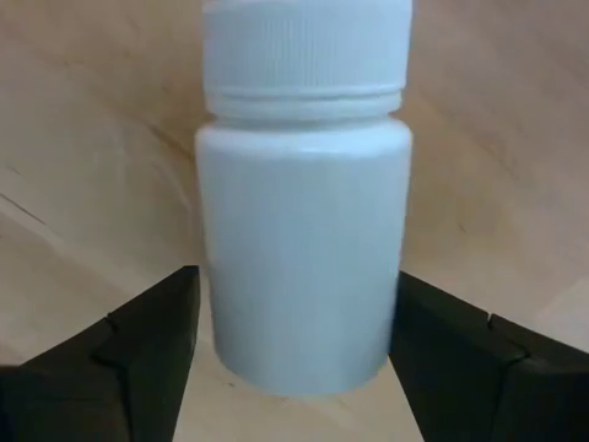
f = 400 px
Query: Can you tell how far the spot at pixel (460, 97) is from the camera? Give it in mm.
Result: From where the picture was taken, the spot at pixel (460, 97) is about 93 millimeters away.
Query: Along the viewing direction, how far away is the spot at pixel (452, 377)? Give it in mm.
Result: The distance from the camera to the spot at pixel (452, 377) is 75 millimeters.
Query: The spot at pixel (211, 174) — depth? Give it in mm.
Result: Looking through the camera, the spot at pixel (211, 174) is about 67 millimeters away.
